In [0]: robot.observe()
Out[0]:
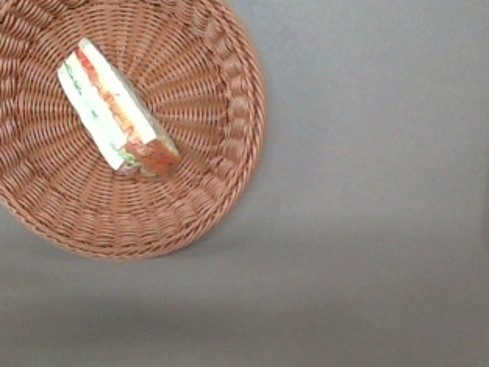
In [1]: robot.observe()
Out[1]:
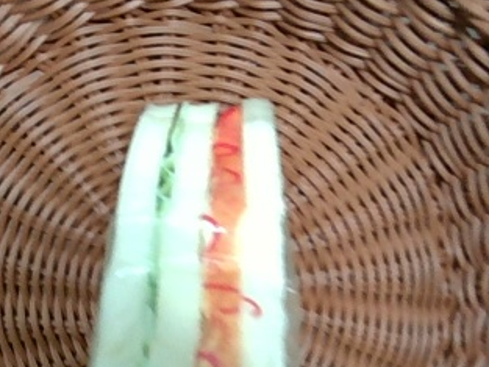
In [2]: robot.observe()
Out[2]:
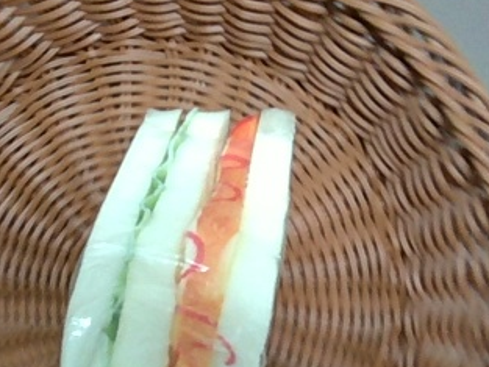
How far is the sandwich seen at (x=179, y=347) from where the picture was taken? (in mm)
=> 136 mm
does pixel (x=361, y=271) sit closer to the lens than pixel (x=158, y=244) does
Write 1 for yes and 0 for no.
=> 0
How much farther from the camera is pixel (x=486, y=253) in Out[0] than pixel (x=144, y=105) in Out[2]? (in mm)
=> 428 mm
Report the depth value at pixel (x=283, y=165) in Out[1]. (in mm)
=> 238 mm
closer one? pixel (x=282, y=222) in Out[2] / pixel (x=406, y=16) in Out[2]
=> Pixel (x=282, y=222) in Out[2]
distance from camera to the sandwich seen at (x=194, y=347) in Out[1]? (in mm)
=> 148 mm
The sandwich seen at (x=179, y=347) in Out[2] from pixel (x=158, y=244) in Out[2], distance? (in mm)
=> 30 mm
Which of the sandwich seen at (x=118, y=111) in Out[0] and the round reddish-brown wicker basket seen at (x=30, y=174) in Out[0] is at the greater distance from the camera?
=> The round reddish-brown wicker basket
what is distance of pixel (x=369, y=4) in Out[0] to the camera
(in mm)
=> 639 mm
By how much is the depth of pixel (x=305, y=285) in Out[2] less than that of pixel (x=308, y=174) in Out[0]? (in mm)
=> 408 mm
